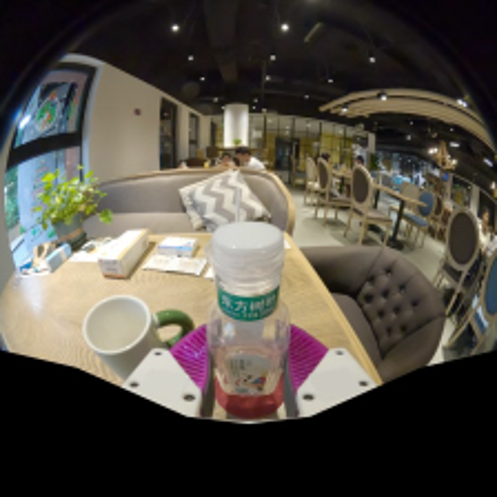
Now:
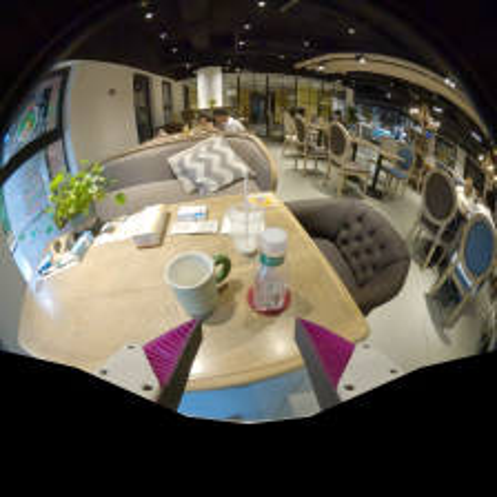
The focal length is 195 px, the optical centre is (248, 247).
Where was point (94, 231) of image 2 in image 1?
[74, 246]
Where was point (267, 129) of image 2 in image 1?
[290, 176]
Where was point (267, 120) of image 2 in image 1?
[290, 167]
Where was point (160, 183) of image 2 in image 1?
[168, 214]
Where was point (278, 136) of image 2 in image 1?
[300, 184]
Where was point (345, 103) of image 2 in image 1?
[366, 150]
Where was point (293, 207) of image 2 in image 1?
[311, 254]
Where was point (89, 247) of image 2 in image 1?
[65, 261]
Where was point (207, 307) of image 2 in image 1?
hidden
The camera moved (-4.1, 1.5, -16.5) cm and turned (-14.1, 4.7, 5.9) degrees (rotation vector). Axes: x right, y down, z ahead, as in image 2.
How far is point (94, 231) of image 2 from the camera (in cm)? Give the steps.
In image 1: (74, 246)
Lens distortion: too large to triangulate
Depth ≈ 55.6 cm
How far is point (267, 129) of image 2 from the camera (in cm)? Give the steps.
In image 1: (290, 176)
Lens distortion: too large to triangulate
Depth ≈ 521.9 cm
